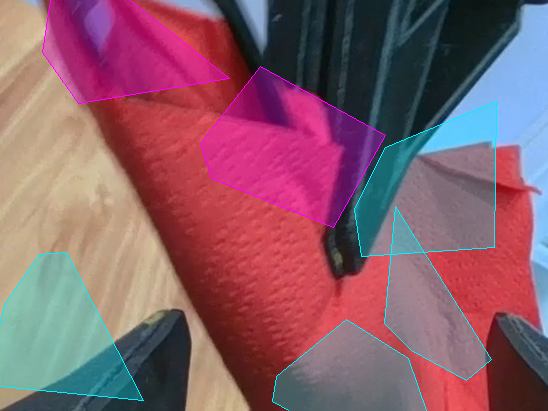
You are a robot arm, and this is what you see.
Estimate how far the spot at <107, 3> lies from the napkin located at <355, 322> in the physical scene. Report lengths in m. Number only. 0.067
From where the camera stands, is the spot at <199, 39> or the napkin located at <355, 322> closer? spot at <199, 39>
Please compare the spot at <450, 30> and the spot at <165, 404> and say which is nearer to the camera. spot at <165, 404>
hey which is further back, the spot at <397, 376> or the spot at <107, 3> spot at <397, 376>
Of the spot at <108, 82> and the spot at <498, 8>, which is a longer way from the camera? spot at <498, 8>
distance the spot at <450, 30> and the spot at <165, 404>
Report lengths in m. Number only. 0.092
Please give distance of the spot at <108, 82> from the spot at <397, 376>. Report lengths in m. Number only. 0.084
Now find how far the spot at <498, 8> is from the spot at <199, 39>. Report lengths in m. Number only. 0.081
